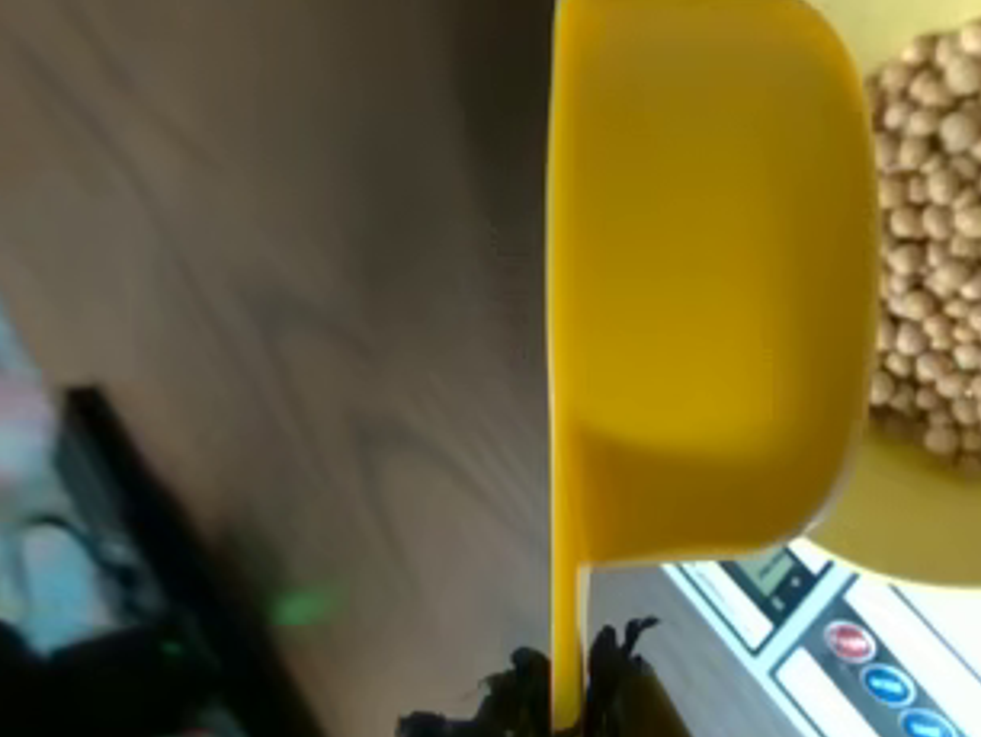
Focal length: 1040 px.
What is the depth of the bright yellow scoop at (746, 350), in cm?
10.4
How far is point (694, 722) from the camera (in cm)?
34.3
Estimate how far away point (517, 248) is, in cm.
37.5
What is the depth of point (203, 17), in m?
0.51
